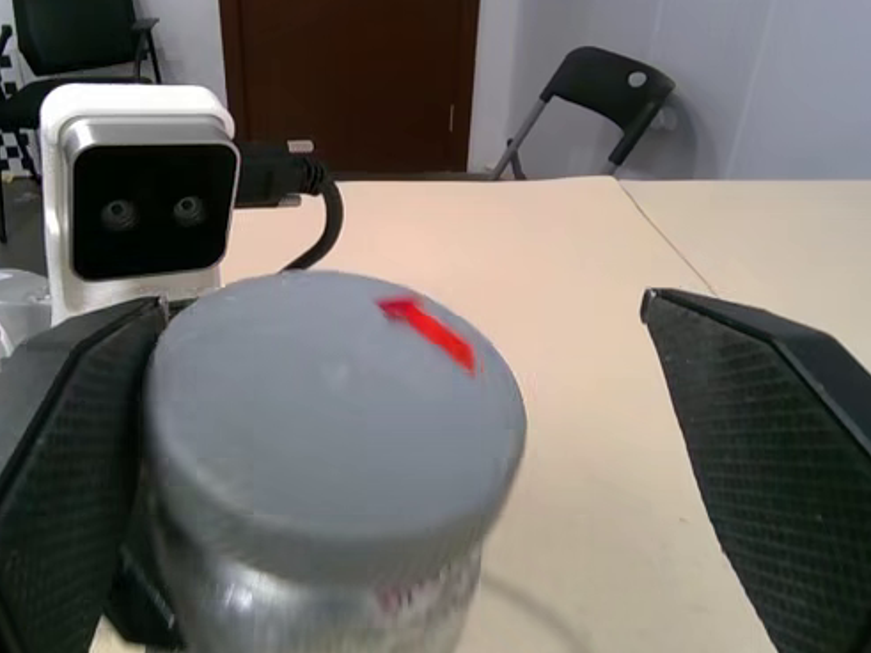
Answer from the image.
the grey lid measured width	5 centimetres
